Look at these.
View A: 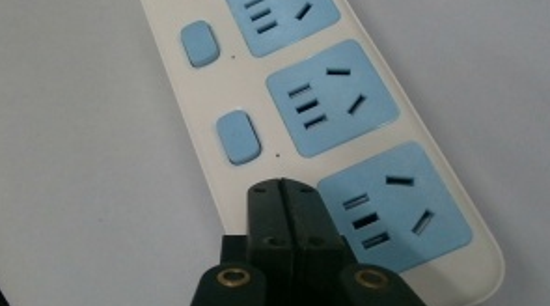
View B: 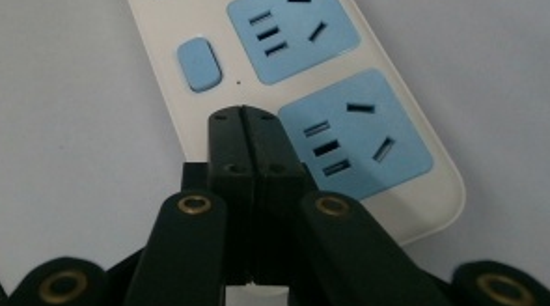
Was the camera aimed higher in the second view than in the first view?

no

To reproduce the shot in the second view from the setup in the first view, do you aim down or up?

down

